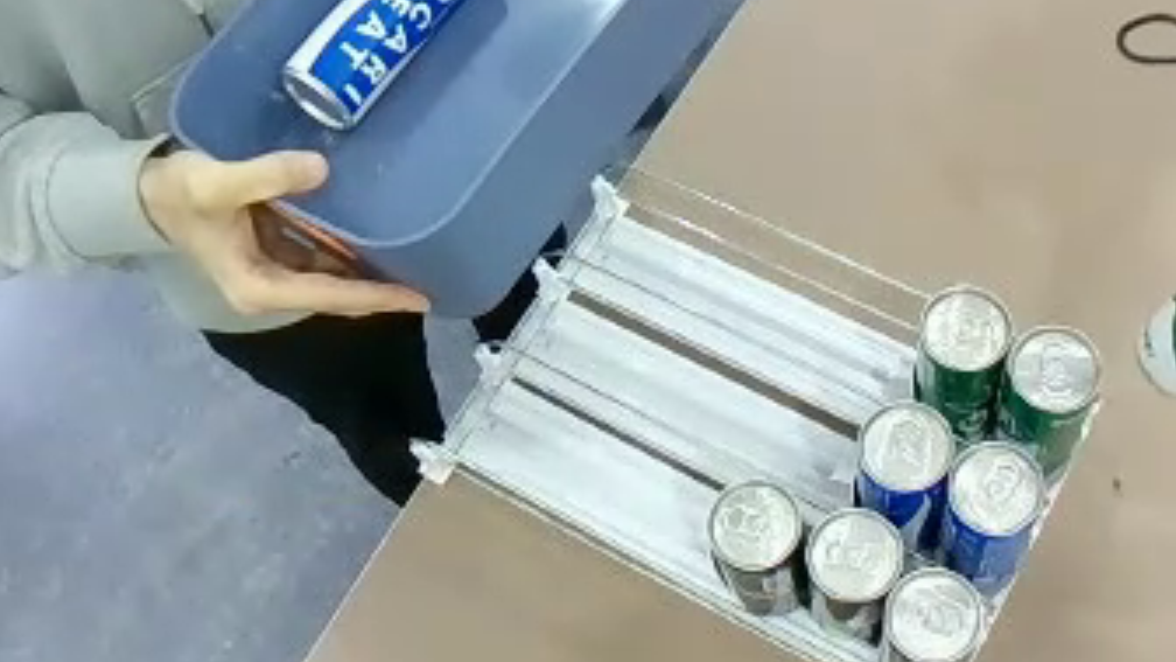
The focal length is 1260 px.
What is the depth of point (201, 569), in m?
1.826
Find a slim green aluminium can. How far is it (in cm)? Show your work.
Pixel: (967, 323)
Opposite edges: (918, 353), (1000, 370)
Apparent size = √((1000 − 918)² + (370 − 353)²) = 84 px
Actual size ≈ 4.6 cm
Distance from the camera = focal length × actual size / apparent size = 1260 × 4.6 / 84 = 69.0 cm
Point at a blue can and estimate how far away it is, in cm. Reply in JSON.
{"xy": [390, 15], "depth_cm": 67.8}
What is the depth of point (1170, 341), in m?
0.625
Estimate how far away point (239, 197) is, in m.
0.584
